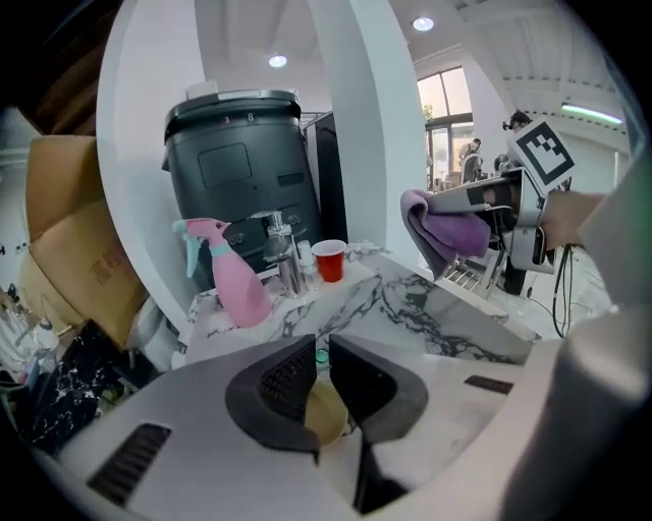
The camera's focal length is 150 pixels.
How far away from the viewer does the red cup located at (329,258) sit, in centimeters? 30.2 cm
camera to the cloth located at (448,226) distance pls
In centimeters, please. 15.3 cm
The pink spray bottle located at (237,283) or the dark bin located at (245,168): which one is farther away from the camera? the dark bin
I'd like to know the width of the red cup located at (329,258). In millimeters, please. 56 mm
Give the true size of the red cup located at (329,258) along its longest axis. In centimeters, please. 9.2 cm
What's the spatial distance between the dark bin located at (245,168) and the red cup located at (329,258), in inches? 16.6 in
